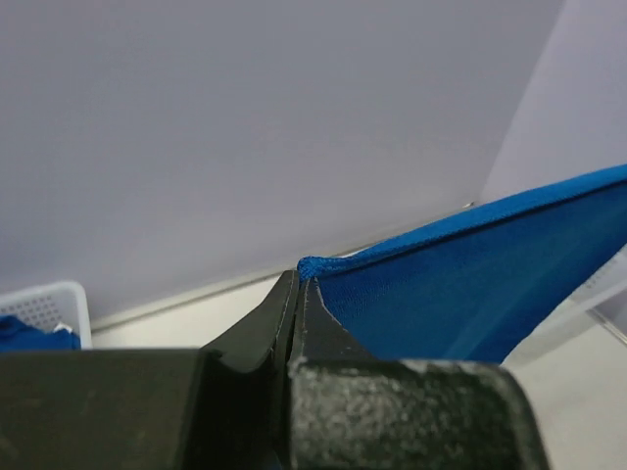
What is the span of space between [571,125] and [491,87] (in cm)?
18.2

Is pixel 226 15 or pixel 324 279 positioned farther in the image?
pixel 226 15

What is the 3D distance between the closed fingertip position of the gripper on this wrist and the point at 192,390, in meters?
0.117

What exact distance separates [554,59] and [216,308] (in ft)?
2.730

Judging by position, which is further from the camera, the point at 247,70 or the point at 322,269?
the point at 247,70

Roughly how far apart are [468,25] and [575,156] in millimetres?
365

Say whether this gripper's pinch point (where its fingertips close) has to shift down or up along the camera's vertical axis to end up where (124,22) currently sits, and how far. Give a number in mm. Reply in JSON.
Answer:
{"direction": "up", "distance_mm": 261}

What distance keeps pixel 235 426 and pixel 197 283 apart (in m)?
0.747

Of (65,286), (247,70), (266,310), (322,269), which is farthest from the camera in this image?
(65,286)

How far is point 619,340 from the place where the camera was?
2.367 feet

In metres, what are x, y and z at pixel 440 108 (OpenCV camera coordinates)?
(0.250, -0.254, 0.742)

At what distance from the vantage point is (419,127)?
2.466 ft

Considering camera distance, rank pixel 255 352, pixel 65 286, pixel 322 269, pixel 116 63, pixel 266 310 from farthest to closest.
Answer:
pixel 65 286, pixel 116 63, pixel 322 269, pixel 266 310, pixel 255 352

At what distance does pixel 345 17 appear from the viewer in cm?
53.6

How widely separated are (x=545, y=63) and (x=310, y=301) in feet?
2.993

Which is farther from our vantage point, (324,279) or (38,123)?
(38,123)

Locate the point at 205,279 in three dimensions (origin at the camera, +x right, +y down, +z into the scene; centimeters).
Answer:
(-21.1, 8.0, 76.5)

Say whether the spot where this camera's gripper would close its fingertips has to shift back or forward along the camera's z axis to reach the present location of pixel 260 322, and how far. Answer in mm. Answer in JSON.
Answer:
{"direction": "back", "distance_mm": 56}

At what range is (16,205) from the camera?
50.9 cm

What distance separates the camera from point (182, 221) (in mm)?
648

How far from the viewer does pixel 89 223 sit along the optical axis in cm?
57.5

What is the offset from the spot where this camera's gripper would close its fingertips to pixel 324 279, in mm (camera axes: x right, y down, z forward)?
(10, -1, 2)

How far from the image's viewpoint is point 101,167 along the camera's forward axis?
1.723 ft

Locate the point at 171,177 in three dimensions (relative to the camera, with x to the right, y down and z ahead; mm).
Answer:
(-212, -94, 583)

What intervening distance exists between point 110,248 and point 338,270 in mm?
575

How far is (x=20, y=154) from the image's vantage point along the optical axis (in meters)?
0.469

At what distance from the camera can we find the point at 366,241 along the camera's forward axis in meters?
0.928
